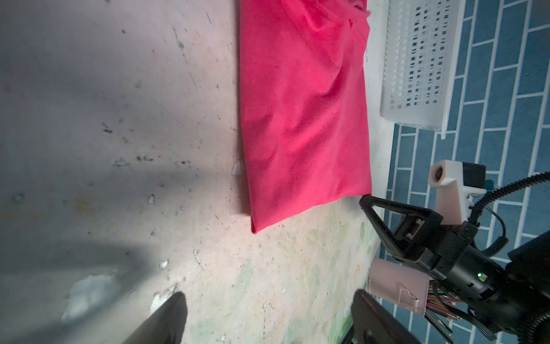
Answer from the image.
Depth to the point at (133, 192), please. Reply in plain English.
97mm or so.

If you measured straight from the point at (485, 110) to the point at (476, 159) with a ruler, what would you get? Reply in plain English.
109mm or so.

Please tell me the depth of the point at (67, 305) as seen from the camera. Reply in plain English.
It's 84mm away.

Estimate the true distance between the point at (67, 305) and the point at (430, 275). Reply in plain English.
Roughly 296mm.

What is the direct line distance between the point at (365, 197) and the point at (133, 192)? Reply in plain English.
Around 260mm, point to point.

What distance separates the point at (485, 110) from the camera? Reply in plain English.
It's about 461mm away.

I want the one farther from the camera, the point at (280, 274) or the point at (476, 159). Reply in plain English.
It's the point at (476, 159).

